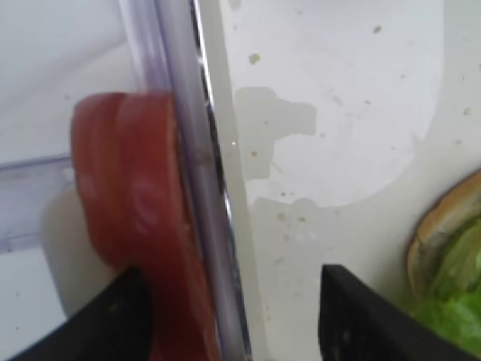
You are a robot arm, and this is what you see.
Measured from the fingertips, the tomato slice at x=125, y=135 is 5.2 cm away.
